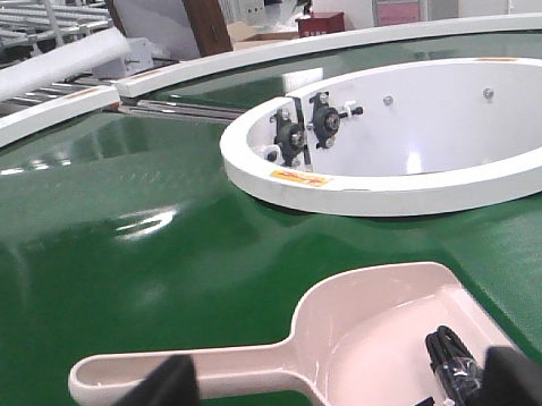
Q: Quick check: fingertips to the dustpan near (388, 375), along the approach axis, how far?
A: 24.1 cm
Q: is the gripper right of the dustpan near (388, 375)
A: No
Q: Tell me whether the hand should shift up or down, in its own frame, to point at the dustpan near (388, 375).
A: Down
